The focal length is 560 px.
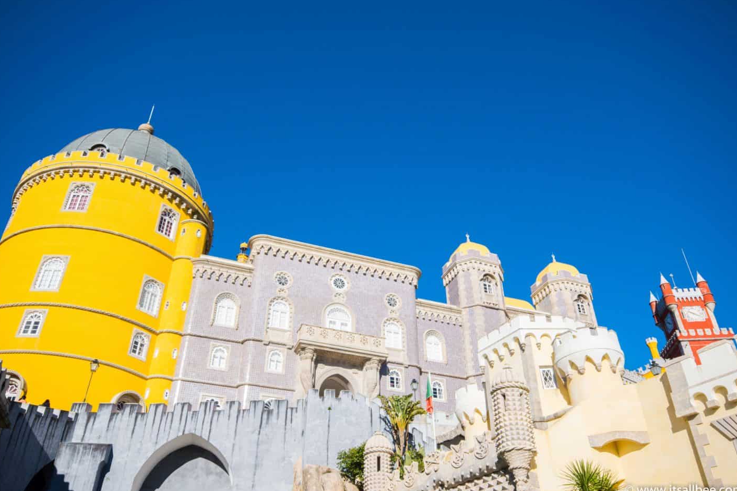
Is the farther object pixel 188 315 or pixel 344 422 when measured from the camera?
pixel 188 315

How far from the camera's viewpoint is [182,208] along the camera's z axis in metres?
36.5

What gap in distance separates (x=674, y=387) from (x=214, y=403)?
1736cm

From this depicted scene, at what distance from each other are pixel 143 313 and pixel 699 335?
4888cm

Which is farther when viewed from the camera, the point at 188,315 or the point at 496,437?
the point at 188,315

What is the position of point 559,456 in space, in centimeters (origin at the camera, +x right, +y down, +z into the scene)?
(583, 646, 1717)

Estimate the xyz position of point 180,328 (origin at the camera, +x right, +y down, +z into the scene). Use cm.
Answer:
(-1071, 476, 3205)

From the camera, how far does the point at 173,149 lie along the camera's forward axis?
39.3 meters

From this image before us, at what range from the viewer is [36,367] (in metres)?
26.9

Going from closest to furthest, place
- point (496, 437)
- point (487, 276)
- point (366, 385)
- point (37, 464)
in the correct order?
1. point (496, 437)
2. point (37, 464)
3. point (366, 385)
4. point (487, 276)

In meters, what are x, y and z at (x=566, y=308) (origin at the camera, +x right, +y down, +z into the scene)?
(15.49, 4.95, 44.01)

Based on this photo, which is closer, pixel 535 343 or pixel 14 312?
pixel 535 343

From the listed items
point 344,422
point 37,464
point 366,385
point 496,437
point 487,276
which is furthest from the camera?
point 487,276

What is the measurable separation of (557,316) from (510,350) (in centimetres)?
250

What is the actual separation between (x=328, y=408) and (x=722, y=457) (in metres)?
15.4

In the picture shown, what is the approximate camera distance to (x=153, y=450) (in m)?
22.3

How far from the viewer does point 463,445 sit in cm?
1862

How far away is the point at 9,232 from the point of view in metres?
33.2

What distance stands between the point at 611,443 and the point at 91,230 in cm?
2814

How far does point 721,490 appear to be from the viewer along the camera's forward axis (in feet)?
45.2

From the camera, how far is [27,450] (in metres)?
20.1

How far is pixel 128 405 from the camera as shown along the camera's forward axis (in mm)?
22901

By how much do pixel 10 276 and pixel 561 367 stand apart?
28.3 m
